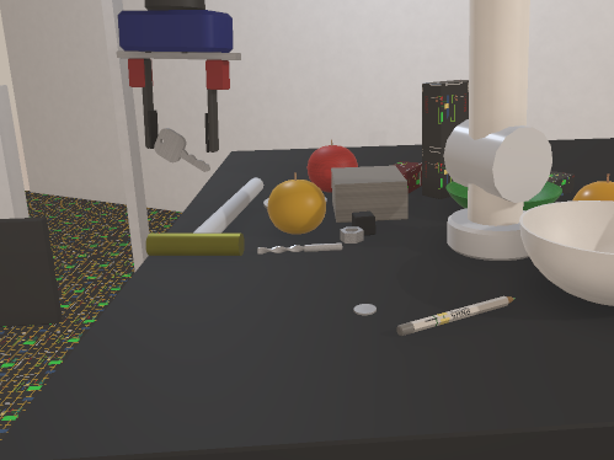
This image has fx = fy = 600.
the depth at the spot at pixel (501, 44) (millimeters)? Digits only.

610

Determine whether the hammer at (204, 235) is located at a distance greater than 460 mm from the camera. Reply YES or NO.

YES

the camera and the key at (176, 149) less than 1000 mm apart? Reply YES or NO.

YES

